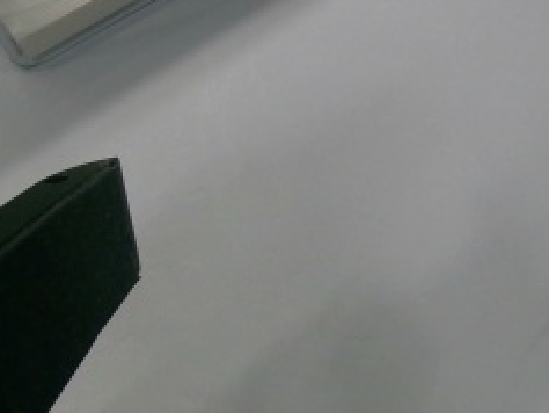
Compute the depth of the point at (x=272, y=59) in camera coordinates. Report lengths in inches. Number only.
7.9
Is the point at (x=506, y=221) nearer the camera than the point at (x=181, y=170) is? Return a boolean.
true
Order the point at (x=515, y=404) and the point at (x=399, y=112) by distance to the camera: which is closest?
point at (x=515, y=404)
